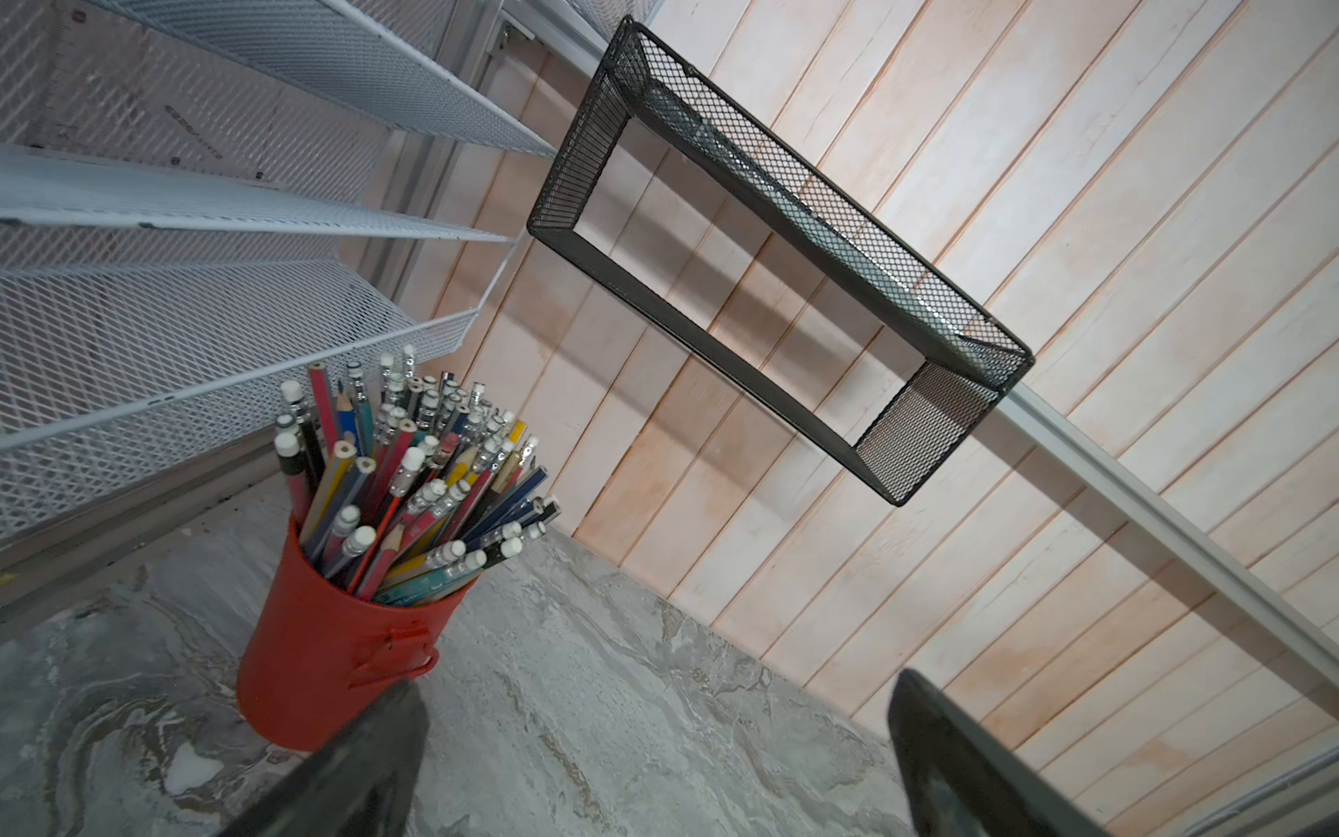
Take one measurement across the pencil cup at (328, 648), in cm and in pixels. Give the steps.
Real size ≈ 7.4 cm
Edge pixels: (258, 622), (405, 678)
Size in the image = √((405 - 258)² + (678 - 622)²) = 157 px
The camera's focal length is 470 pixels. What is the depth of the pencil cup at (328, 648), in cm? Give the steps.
Depth = focal length · real size / size in the image = 470 · 7.4 / 157 = 22.2 cm
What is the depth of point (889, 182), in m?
0.41
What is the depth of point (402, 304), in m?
0.47
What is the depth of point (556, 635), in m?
0.40
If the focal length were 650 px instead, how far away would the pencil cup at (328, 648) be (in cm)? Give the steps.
Depth = focal length · real size / size in the image = 650 · 7.4 / 157 = 30.6 cm
